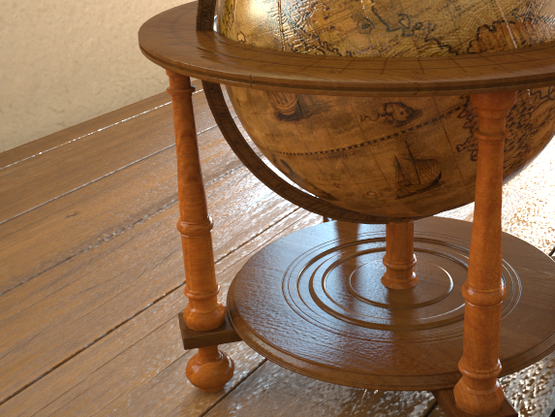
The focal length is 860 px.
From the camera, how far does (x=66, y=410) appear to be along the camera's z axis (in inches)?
92.6

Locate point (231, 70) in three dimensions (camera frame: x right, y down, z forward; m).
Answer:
(-0.09, -0.27, 1.68)

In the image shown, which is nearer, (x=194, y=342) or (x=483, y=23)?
(x=483, y=23)

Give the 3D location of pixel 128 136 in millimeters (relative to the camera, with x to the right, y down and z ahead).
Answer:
(-776, -376, 4556)

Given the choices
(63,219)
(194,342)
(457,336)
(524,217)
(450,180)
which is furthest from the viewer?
(63,219)

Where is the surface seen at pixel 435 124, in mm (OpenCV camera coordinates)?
(328, -174, 1769)

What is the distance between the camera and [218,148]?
4.30 meters

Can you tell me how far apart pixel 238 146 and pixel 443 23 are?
2.17ft

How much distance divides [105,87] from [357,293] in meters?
2.99

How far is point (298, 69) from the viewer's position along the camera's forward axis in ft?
5.40

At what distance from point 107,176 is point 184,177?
195 centimetres

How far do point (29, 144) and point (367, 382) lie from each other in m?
3.02

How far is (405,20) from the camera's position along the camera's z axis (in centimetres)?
169

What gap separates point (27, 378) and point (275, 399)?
0.73 meters

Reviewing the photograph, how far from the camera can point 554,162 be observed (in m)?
3.88

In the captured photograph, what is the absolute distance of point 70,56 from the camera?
4.68 metres

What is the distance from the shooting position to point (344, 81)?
1.56m

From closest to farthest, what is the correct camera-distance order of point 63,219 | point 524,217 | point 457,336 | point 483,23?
1. point 483,23
2. point 457,336
3. point 524,217
4. point 63,219

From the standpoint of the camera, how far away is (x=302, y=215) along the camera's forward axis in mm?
3477

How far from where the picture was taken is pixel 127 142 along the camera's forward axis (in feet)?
14.7

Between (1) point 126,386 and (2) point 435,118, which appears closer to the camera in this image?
(2) point 435,118

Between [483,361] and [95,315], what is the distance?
1425mm

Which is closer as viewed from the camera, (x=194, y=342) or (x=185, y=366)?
(x=194, y=342)
